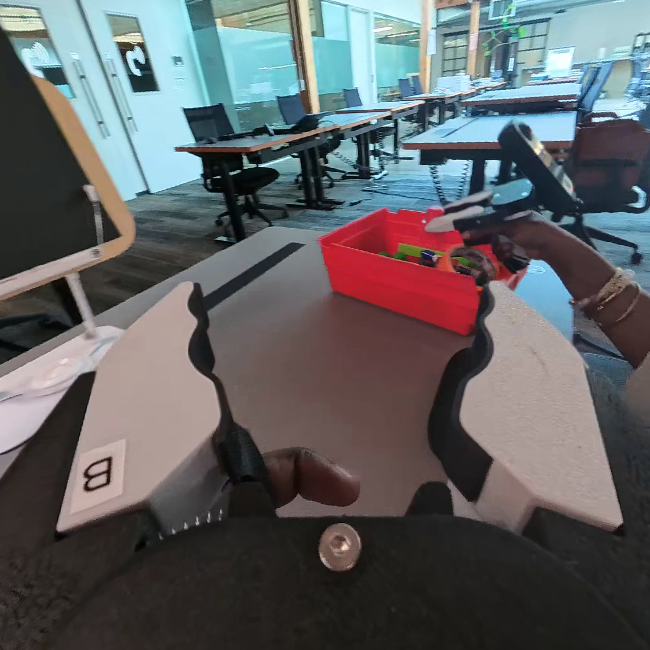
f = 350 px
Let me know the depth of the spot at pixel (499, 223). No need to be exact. Roughly 44 centimeters
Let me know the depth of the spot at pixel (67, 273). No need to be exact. Roughly 47 centimeters
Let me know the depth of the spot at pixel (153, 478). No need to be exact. Roughly 7 centimeters
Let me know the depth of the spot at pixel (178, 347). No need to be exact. Roughly 9 centimeters
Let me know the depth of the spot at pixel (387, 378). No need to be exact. Roughly 45 centimeters
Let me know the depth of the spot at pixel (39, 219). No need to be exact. Roughly 45 centimeters
